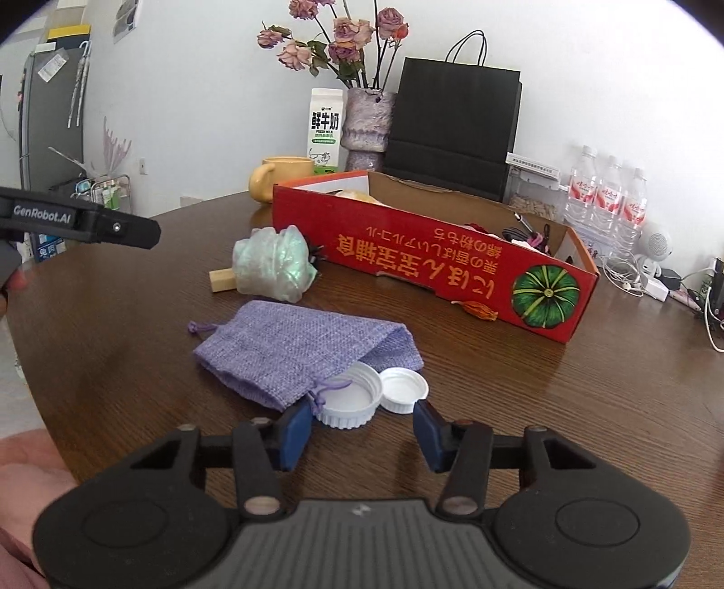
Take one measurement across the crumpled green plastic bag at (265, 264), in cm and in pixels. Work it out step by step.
Real size ≈ 6.5 cm
Edges: (231, 264), (313, 264)
Apparent size = 313 - 231 = 82 px
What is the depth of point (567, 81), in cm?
47.2
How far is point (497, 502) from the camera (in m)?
0.14
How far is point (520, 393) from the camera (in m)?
0.21
